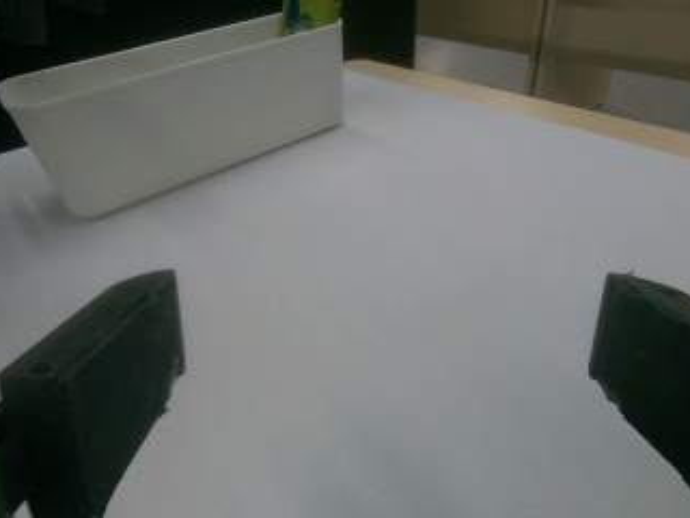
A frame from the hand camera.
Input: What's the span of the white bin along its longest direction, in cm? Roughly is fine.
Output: Roughly 26 centimeters.
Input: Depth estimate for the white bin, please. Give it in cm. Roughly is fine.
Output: 35 centimeters, roughly.
